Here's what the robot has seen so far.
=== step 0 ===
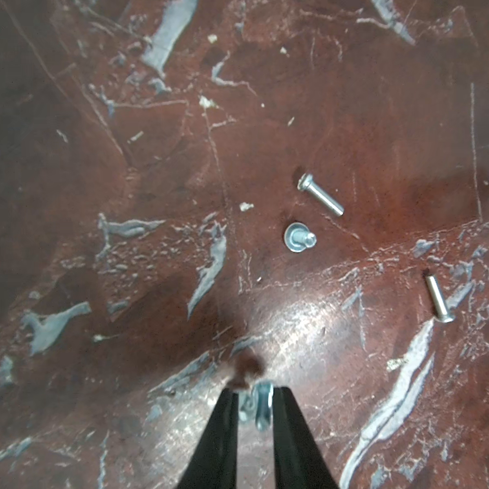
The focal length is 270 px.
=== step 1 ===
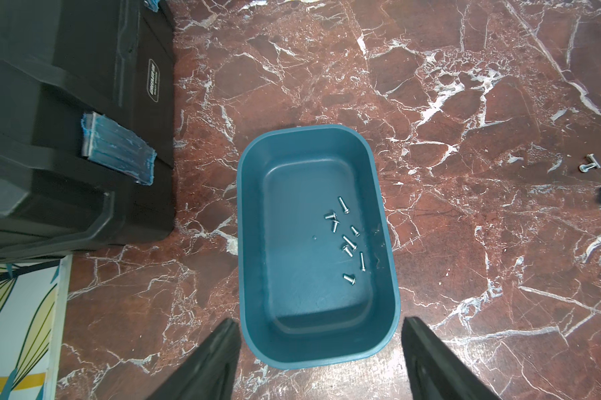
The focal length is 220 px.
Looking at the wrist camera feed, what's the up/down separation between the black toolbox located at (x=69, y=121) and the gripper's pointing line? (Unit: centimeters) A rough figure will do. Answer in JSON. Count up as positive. {"up_cm": 6}
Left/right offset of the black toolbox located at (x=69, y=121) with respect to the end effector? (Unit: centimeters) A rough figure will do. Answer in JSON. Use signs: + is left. {"left_cm": 22}
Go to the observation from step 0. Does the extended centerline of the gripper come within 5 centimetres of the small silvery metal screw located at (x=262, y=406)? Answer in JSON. {"estimate": true}
